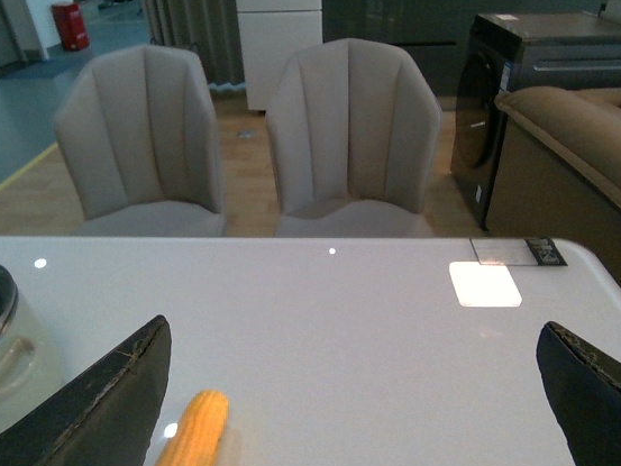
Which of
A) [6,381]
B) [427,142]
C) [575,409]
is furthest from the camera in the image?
[427,142]

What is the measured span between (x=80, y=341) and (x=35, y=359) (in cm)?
18.5

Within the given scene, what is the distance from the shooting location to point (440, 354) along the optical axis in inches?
21.99

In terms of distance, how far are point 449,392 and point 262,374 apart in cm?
21.8

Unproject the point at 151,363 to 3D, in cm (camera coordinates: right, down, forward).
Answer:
(-3.2, 2.6, 8.8)

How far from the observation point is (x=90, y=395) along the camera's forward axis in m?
0.074

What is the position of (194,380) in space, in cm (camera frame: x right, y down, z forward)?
(-13.5, 17.2, 52.1)

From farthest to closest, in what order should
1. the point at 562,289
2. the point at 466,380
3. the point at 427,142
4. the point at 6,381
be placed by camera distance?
the point at 427,142, the point at 562,289, the point at 466,380, the point at 6,381

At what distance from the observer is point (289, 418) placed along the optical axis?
1.559 feet

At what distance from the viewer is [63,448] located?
2.54 inches

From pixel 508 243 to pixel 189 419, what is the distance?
0.581 meters

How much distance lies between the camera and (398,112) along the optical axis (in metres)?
1.167

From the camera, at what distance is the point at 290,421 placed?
0.471 meters

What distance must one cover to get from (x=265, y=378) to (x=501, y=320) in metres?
0.330

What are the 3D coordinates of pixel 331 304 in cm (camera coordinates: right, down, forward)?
(3.1, 10.3, 64.2)

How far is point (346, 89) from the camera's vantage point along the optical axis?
3.854ft

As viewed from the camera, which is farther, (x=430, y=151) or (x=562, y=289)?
(x=430, y=151)

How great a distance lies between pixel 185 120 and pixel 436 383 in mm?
964

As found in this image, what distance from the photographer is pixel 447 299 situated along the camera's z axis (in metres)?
0.644

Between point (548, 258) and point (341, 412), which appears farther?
point (548, 258)

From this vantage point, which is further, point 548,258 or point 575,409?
point 548,258

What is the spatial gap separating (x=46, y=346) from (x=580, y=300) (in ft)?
2.236

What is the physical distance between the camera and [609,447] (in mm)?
78
